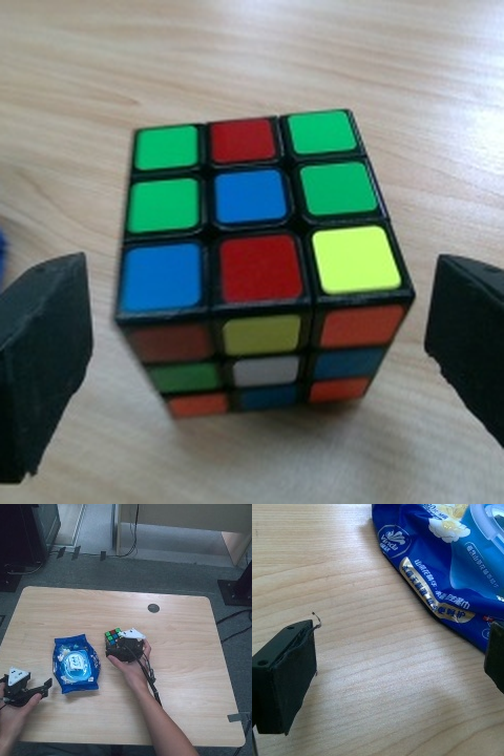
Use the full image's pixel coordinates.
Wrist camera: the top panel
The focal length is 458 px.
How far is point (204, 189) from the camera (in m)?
0.09
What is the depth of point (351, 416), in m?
0.13
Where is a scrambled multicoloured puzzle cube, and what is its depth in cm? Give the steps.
Pixel: (261, 261)
Opposite edges: (120, 276), (401, 249)
Size in the image = √((401 - 120)² + (276 - 249)²) = 282 px
Physical size ≈ 4.6 cm
Distance = focal length · physical size / size in the image = 458 · 4.6 / 282 = 7.5 cm
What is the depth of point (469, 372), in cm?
8.1
